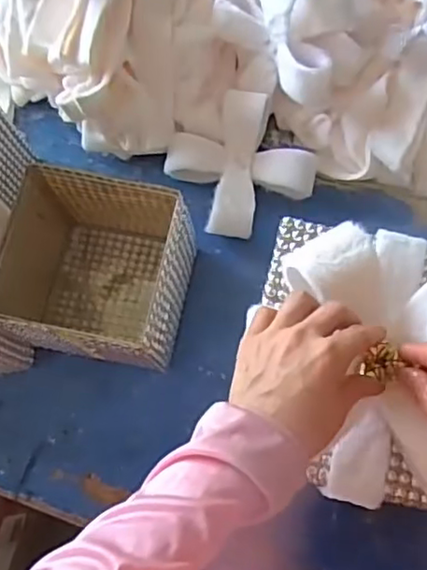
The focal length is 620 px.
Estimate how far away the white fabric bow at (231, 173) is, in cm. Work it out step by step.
Endpoints: (226, 92), (309, 197)
Physical size ≈ 16.2 cm
Size in the image = √((309 - 226)² + (197 - 92)²) = 134 px
Distance from the camera = focal length × physical size / size in the image = 620 × 16.2 / 134 = 75.0 cm
